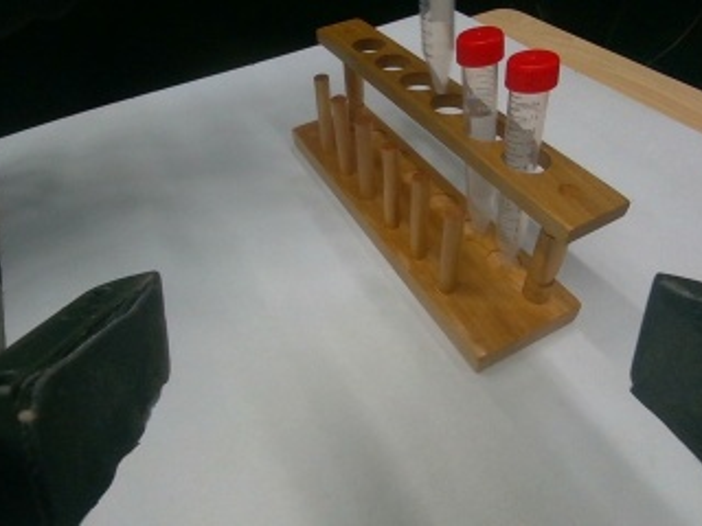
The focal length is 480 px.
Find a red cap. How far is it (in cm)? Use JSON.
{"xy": [534, 66], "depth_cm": 18.9}
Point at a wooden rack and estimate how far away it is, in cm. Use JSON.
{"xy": [496, 301], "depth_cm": 25.6}
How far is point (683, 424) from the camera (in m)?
0.077
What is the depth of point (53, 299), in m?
0.293
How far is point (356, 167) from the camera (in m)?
0.336
